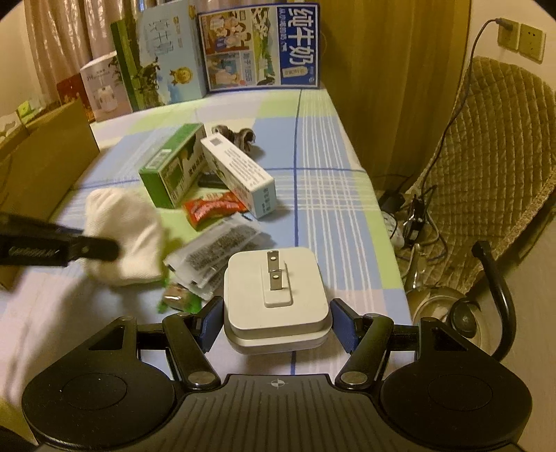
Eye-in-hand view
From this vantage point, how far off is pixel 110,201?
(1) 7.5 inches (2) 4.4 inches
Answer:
(1)
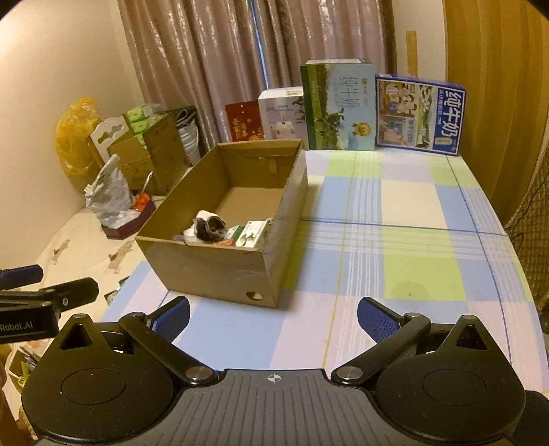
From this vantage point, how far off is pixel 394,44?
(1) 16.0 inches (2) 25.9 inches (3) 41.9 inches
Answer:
(3)
